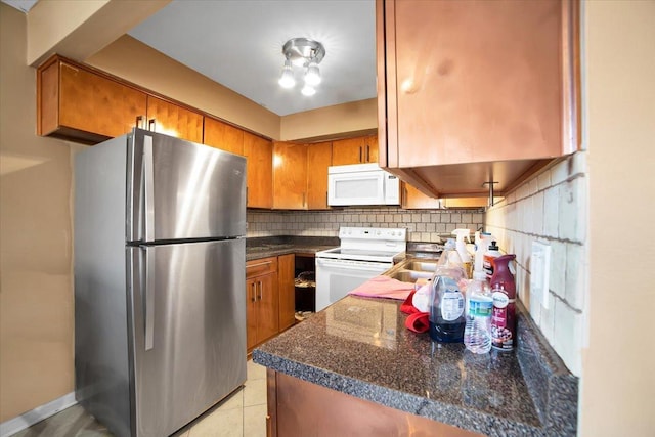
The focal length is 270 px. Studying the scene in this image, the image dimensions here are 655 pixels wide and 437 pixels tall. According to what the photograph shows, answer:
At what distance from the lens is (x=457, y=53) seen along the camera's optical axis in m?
0.50

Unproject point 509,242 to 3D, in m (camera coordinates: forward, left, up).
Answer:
(1.05, -0.71, -0.09)

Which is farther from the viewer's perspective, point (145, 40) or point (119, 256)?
point (145, 40)

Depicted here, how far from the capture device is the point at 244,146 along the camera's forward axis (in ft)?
8.90

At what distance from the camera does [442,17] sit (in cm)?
51

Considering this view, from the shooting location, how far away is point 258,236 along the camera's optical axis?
327cm

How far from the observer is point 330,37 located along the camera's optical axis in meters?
1.80

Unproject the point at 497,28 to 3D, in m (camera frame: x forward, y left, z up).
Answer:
(0.47, -0.30, 0.34)

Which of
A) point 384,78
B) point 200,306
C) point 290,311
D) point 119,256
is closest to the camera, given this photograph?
point 384,78

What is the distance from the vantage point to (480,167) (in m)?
0.60

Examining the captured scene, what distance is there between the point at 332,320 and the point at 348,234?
228cm

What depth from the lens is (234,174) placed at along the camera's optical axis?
1892 mm

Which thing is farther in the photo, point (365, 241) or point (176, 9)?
point (365, 241)

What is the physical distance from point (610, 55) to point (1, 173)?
250 centimetres

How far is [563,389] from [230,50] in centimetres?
240

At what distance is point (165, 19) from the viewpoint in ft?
5.43

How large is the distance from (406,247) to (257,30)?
2361mm

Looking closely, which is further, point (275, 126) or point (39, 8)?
point (275, 126)

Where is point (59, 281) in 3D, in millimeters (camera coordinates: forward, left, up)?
(1720, 1719, -407)

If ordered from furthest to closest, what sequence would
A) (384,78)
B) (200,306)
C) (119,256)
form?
(200,306)
(119,256)
(384,78)

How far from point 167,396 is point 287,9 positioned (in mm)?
2281

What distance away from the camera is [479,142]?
0.49 m

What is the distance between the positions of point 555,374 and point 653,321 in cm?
15
